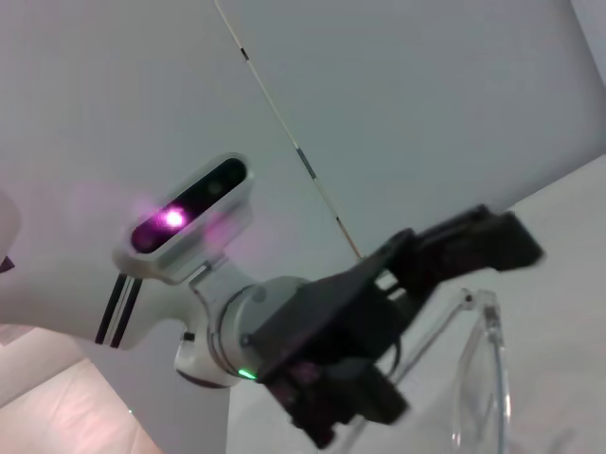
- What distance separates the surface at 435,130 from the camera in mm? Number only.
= 721
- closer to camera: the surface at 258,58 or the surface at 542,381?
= surface at 542,381
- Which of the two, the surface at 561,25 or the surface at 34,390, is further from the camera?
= surface at 34,390
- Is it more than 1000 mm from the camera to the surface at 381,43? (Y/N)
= N
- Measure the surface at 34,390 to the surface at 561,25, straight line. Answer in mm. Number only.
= 2535
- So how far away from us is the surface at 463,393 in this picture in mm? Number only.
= 476
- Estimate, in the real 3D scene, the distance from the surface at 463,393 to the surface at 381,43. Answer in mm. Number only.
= 411
